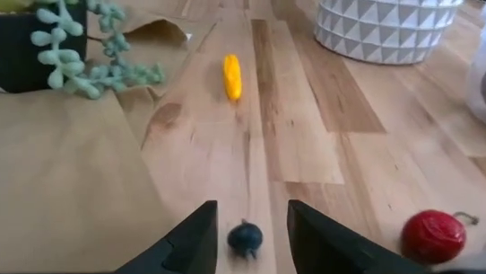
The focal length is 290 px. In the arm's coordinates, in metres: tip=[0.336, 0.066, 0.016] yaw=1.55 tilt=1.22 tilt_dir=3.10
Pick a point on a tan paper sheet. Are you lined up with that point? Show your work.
Tan paper sheet: at (48, 202)
Going straight down, the gripper lands at: (251, 240)
Error right in the image: about -0.095 m
Error up in the image: about 0.021 m
Image right, in the arm's axes = (cos(yaw), sin(yaw)) = (cos(1.55), sin(1.55)) = (0.021, 1.000)
Image up, in the arm's axes = (-sin(yaw), cos(yaw)) = (-1.000, 0.021)
Move = error right * image right + error up * image up = -0.095 * (0.021, 1.000) + 0.021 * (-1.000, 0.021) = (-0.023, -0.095) m
Goal = tip + move = (0.336, 0.066) + (-0.023, -0.095) = (0.313, -0.029) m
Length of the move = sqrt((-0.023)^2 + (-0.095)^2) = 0.098 m
Lined up (within 0.02 m)? 0.098 >= 0.02, so no
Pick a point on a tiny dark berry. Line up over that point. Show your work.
Tiny dark berry: at (246, 234)
Going straight down, the gripper lands at: (251, 240)
Error right in the image: about -0.003 m
Error up in the image: about 0.002 m
Image right, in the arm's axes = (cos(yaw), sin(yaw)) = (cos(1.55), sin(1.55)) = (0.021, 1.000)
Image up, in the arm's axes = (-sin(yaw), cos(yaw)) = (-1.000, 0.021)
Move = error right * image right + error up * image up = -0.003 * (0.021, 1.000) + 0.002 * (-1.000, 0.021) = (-0.002, -0.003) m
Goal = tip + move = (0.336, 0.066) + (-0.002, -0.003) = (0.334, 0.063) m
Length of the move = sqrt((-0.002)^2 + (-0.003)^2) = 0.004 m
Already lined up (within 0.02 m)? 0.004 < 0.02, so yes
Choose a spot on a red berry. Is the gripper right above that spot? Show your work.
Red berry: at (433, 234)
Going straight down, the gripper lands at: (251, 240)
Error right in the image: about 0.074 m
Error up in the image: about 0.000 m
Image right, in the arm's axes = (cos(yaw), sin(yaw)) = (cos(1.55), sin(1.55)) = (0.021, 1.000)
Image up, in the arm's axes = (-sin(yaw), cos(yaw)) = (-1.000, 0.021)
Move = error right * image right + error up * image up = 0.074 * (0.021, 1.000) + 0.000 * (-1.000, 0.021) = (0.002, 0.074) m
Goal = tip + move = (0.336, 0.066) + (0.002, 0.074) = (0.338, 0.140) m
Length of the move = sqrt(0.002^2 + 0.074^2) = 0.074 m
Lined up (within 0.02 m)? 0.074 >= 0.02, so no
